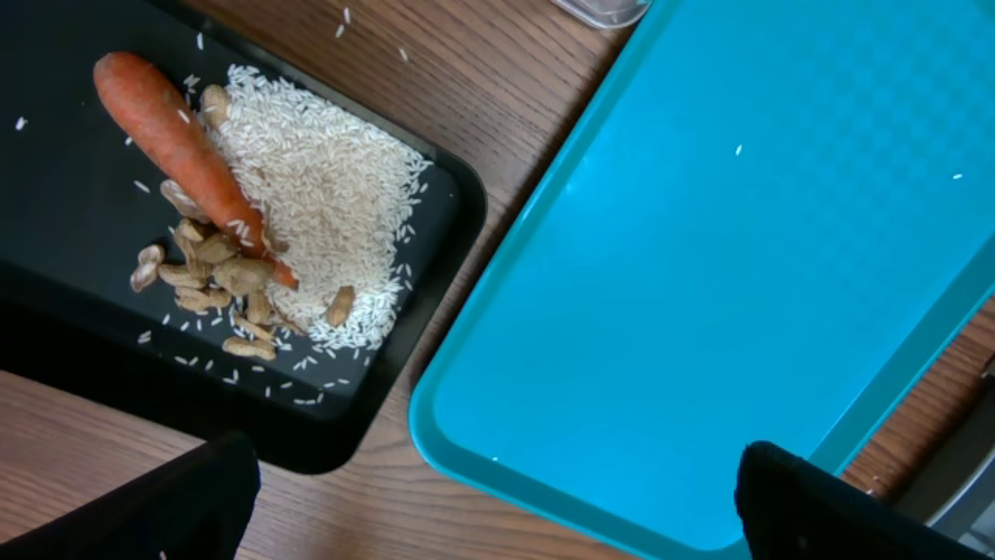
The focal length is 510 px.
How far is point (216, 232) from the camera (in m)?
0.252
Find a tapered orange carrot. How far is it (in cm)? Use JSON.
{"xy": [146, 108], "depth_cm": 21.8}
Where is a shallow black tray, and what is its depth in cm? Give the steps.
Pixel: (81, 220)
Edge pixels: (137, 414), (262, 52)
Size in pixels = sqrt((262 - 137)**2 + (414 - 52)**2) = 383 px
True size ~ 18.6 cm
Depth = focal length * true size / size in pixels = 510 * 18.6 / 383 = 24.8 cm
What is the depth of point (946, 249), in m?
0.332
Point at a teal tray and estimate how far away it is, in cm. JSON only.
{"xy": [737, 279], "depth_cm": 31.5}
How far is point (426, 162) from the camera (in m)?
0.267
